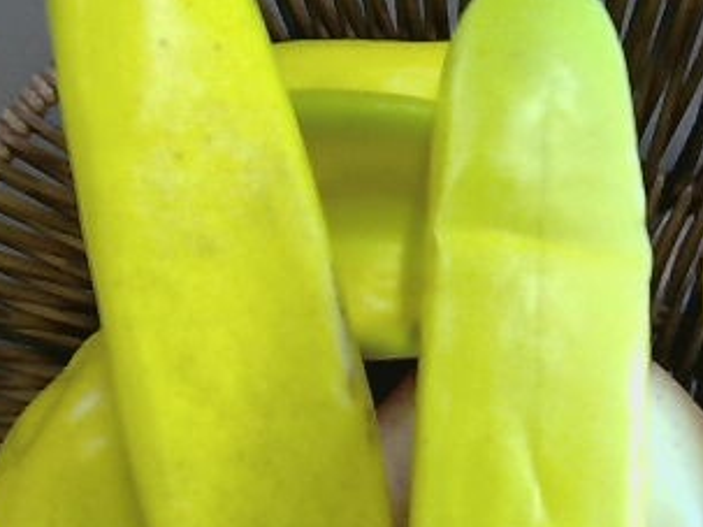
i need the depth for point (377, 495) 15.8 centimetres.
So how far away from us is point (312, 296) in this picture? 16.0 centimetres.
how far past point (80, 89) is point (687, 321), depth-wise 8.6 centimetres.
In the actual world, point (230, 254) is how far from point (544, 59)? 5.6 centimetres.
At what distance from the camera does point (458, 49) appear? 17.2 centimetres.
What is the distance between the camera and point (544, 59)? 16.5 centimetres.
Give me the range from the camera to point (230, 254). 15.9 centimetres.
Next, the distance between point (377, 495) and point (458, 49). 7.1 centimetres.
